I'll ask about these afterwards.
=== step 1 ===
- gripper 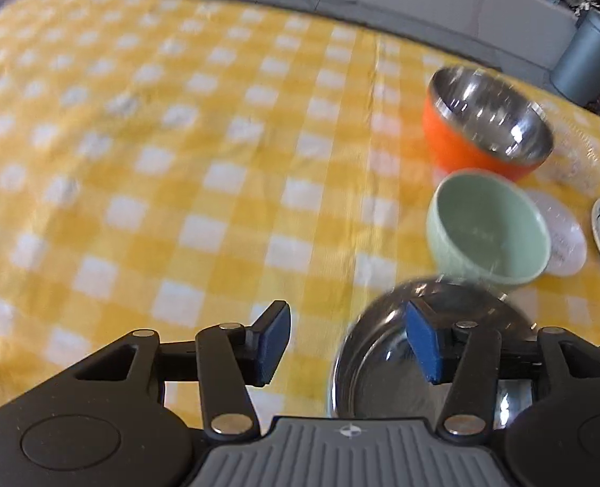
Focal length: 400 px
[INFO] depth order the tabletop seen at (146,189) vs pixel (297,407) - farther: The tabletop seen at (146,189)
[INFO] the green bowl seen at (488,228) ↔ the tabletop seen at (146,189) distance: 0.269 meters
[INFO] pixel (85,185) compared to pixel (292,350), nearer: Pixel (292,350)
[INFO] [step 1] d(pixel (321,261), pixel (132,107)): 0.228 meters
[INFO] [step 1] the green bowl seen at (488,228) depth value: 0.287 meters
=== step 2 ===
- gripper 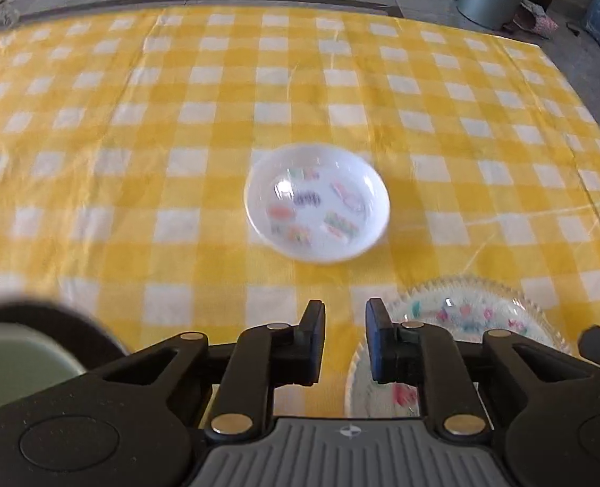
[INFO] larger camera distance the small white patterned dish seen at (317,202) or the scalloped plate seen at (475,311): The small white patterned dish
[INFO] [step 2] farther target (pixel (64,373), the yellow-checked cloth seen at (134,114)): The yellow-checked cloth seen at (134,114)
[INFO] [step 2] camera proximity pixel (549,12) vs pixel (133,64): Pixel (133,64)
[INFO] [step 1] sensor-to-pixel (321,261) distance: 0.276 meters
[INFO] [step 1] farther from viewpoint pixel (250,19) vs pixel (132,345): Pixel (250,19)
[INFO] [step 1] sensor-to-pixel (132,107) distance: 0.333 meters
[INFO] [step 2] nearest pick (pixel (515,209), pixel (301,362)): Pixel (301,362)
